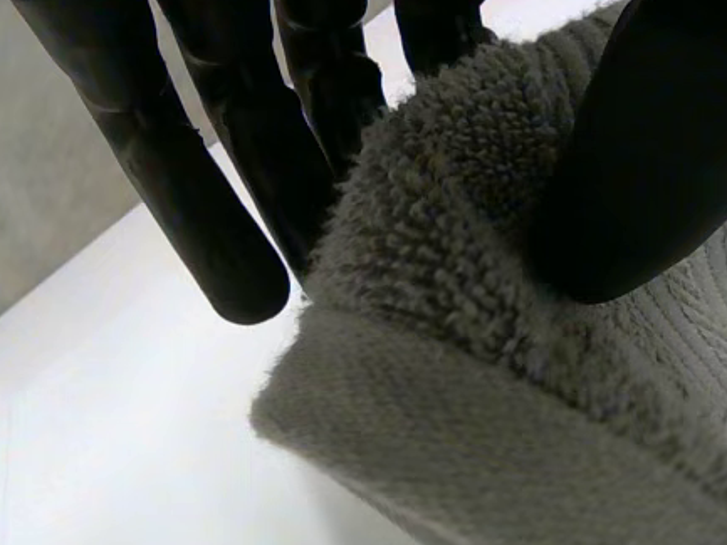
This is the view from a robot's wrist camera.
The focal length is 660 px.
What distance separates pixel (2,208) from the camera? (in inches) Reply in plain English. The camera is 22.6 inches from pixel (2,208).
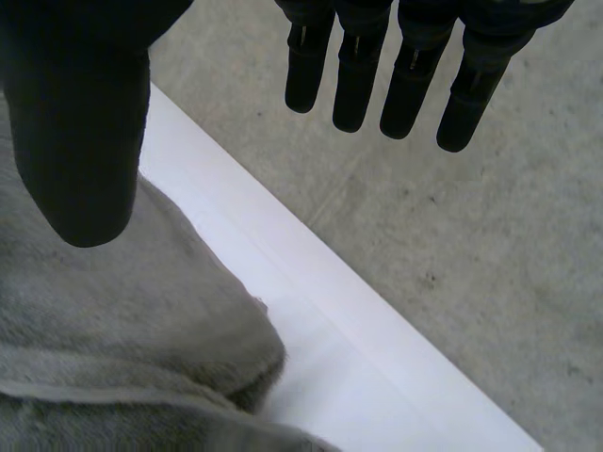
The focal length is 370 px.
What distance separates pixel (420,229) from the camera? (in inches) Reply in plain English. The camera is 22.2 inches from pixel (420,229).
